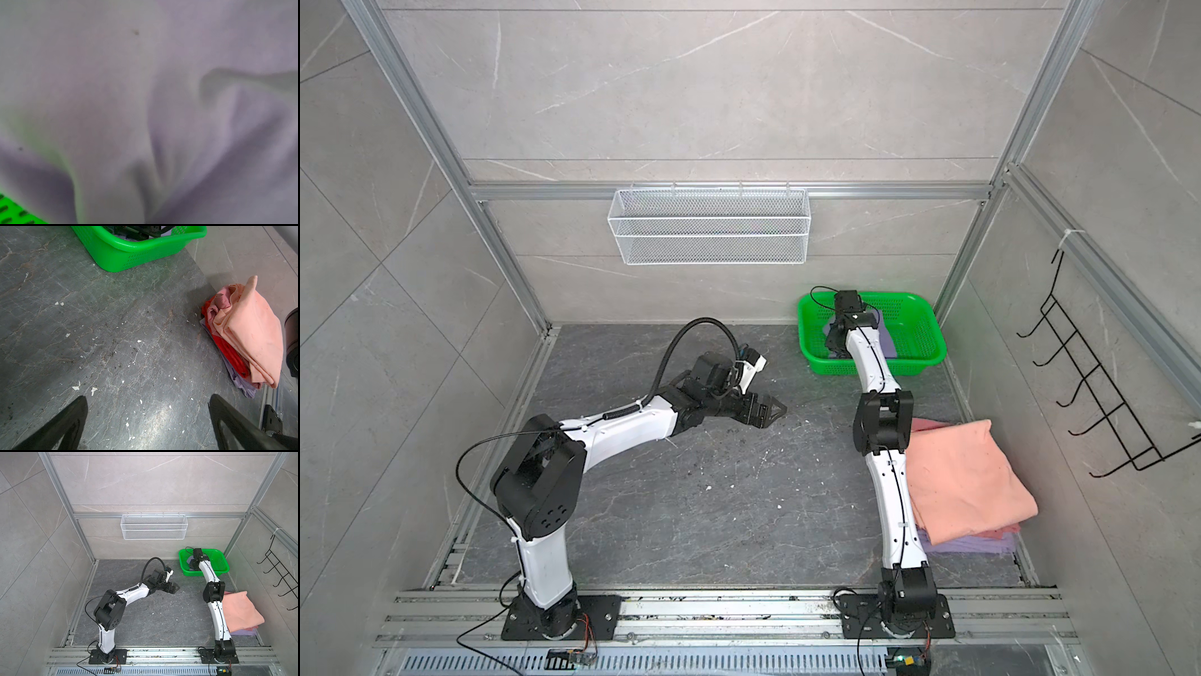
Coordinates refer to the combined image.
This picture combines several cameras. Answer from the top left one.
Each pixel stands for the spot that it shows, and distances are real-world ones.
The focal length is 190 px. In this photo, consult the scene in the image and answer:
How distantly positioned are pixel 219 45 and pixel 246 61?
0.041 feet

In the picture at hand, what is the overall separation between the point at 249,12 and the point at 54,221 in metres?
0.135

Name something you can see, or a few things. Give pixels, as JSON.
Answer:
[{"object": "thin lavender t-shirt", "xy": [181, 103]}]

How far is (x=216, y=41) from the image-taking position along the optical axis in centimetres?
9.0

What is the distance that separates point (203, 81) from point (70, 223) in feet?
0.310

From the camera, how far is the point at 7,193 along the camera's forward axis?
0.092 meters

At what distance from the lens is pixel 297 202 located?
81mm

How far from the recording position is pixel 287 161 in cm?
8.3

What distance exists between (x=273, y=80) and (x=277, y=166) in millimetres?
32

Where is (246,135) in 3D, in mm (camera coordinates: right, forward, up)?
(40, 86, -10)

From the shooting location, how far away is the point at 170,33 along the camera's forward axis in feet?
0.288

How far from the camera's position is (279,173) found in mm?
83

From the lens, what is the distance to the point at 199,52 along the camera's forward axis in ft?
0.292

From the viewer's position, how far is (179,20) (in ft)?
0.292

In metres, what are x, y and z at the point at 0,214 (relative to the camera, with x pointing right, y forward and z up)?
(-0.083, 0.090, -0.053)
